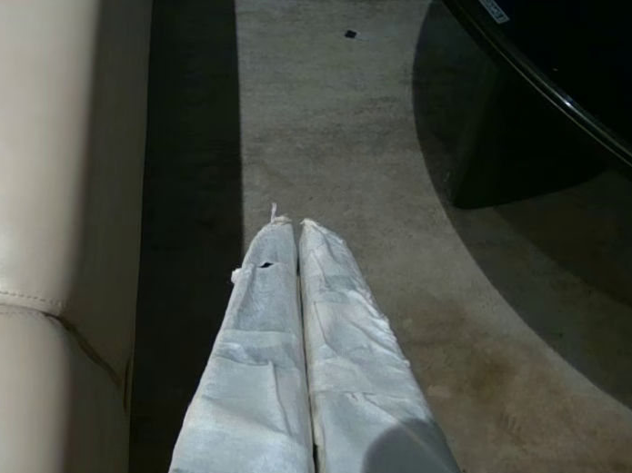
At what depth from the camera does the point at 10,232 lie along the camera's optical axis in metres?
0.328

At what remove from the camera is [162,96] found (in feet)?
3.056

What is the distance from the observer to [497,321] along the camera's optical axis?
79.8 centimetres

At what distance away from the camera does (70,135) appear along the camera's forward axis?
0.369m

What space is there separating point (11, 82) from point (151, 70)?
2.017 feet

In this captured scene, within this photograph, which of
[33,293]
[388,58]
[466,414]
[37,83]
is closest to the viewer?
[33,293]

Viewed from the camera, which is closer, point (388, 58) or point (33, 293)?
point (33, 293)

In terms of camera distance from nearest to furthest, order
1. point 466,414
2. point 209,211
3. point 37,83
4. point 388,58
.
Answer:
1. point 37,83
2. point 466,414
3. point 209,211
4. point 388,58

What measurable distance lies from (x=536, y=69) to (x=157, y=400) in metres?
0.552

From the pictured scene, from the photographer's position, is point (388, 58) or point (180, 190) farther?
point (388, 58)

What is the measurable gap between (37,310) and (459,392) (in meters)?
0.568

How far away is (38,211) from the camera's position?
338 mm

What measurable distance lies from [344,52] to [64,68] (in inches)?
26.86

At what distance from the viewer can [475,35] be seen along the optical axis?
1.451ft

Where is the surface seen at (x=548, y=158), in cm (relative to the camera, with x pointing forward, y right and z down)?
(77.7, 28.6, -9.6)

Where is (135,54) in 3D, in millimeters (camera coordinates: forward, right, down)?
(615, -193, -194)

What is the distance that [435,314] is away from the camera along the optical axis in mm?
797

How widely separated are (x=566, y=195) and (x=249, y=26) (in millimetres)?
574

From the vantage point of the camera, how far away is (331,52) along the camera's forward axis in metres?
1.003

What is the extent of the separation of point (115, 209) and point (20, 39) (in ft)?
0.469

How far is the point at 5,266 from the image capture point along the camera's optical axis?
0.320 m

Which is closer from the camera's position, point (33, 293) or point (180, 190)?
point (33, 293)

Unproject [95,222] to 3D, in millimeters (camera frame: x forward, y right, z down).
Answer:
(383, -150, -10)
